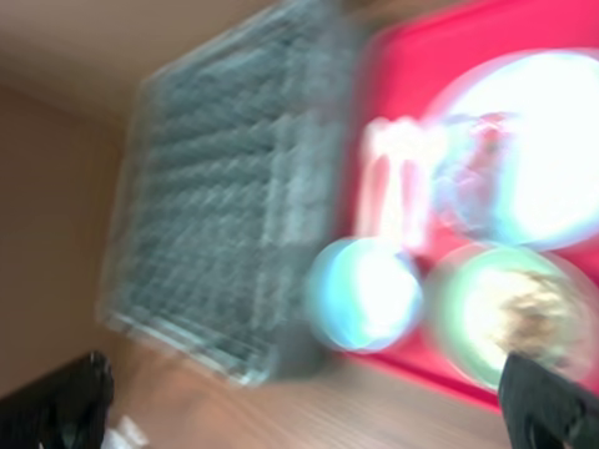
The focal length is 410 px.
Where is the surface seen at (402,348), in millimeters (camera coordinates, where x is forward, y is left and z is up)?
(432, -111, -133)

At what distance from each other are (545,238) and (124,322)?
0.660 meters

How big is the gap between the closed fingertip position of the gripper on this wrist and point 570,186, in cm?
34.6

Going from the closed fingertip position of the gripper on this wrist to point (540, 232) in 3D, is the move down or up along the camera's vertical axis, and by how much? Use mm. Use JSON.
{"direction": "up", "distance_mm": 28}

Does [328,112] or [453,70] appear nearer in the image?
[453,70]

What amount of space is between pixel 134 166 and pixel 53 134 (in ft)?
0.673

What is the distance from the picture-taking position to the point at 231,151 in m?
0.665

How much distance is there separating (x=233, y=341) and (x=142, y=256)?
1.088 feet

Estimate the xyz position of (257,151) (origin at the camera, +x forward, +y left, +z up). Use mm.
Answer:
(620, 63, 112)

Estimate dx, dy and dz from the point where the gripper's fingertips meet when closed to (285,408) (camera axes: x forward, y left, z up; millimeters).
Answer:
(451, 20, -214)

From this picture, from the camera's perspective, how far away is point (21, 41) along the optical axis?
791 mm

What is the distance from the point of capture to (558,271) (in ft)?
1.117

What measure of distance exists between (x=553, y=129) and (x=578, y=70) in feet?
0.172

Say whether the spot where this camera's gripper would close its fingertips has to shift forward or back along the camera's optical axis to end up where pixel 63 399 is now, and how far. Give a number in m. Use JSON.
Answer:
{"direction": "back", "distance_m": 0.019}

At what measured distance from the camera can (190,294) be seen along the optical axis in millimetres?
706

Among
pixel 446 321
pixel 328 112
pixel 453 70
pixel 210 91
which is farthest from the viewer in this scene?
pixel 210 91

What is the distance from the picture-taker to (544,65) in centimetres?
37.1

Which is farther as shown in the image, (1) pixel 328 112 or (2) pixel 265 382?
(1) pixel 328 112

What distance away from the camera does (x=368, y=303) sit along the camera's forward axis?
1.551 ft

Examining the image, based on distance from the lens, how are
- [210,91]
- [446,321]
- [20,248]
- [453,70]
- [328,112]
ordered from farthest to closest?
[20,248]
[210,91]
[328,112]
[453,70]
[446,321]

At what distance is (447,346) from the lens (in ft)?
1.220

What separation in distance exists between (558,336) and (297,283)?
0.876 ft

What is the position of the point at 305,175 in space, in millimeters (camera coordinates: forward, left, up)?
(493, -7, 60)

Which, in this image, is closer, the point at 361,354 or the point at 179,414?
the point at 361,354

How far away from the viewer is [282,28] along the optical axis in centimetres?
56.0

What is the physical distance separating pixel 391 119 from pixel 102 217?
2.343 feet

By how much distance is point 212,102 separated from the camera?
71.1 cm
